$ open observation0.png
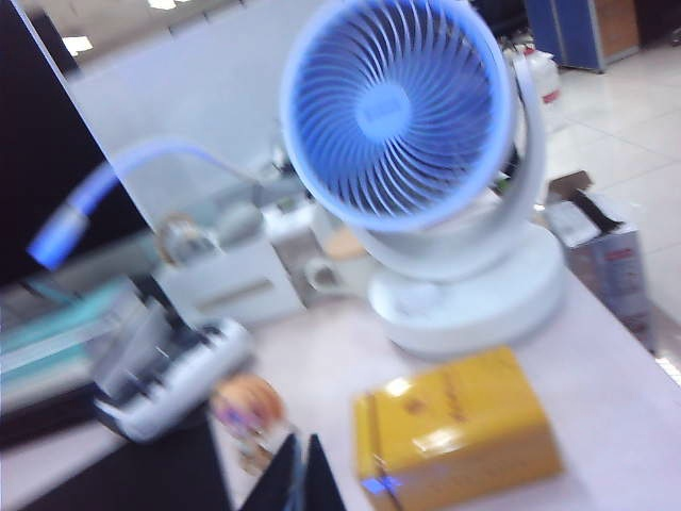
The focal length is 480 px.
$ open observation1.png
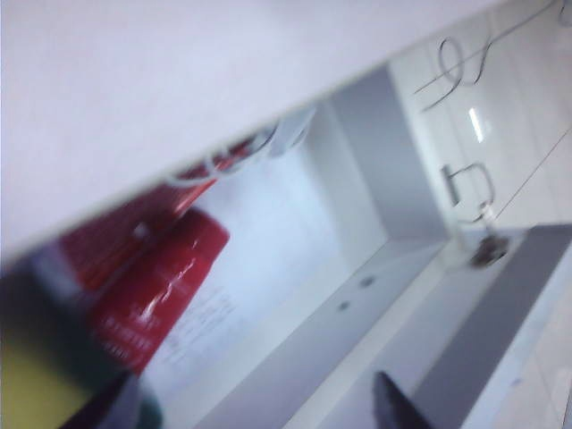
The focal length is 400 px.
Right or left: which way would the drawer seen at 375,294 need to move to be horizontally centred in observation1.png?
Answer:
left
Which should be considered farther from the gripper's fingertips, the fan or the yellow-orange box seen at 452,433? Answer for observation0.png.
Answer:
the fan
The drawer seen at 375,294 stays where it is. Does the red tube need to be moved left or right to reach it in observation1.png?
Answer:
right
